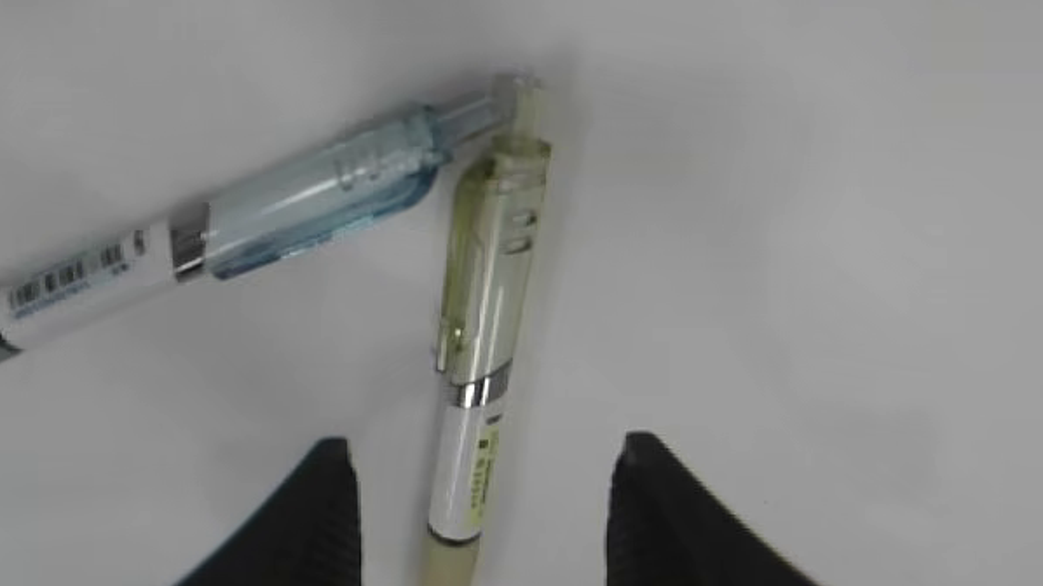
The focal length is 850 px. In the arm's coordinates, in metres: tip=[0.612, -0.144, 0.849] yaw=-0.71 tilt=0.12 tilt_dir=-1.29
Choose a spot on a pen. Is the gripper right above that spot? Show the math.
Pen: pixel (497, 199)
Spot straight below the gripper: (451, 296)
Error right in the image ≈ 0.009 m
Error up in the image ≈ 0.019 m
Image right, in the arm's axes = (cos(yaw), sin(yaw)) = (cos(-0.71), sin(-0.71)) = (0.758, -0.652)
Image up, in the arm's axes = (-sin(yaw), cos(yaw)) = (0.652, 0.758)
Move = error right × image right + error up × image up = 0.009 × (0.758, -0.652) + 0.019 × (0.652, 0.758) = (0.019, 0.009) m
Target = tip + move = (0.612, -0.144) + (0.019, 0.009) = (0.631, -0.135) m
Length of the move = √(0.019² + 0.009²) = 0.021 m
Lined up (within 0.02 m)? 0.021 ≥ 0.02, so no
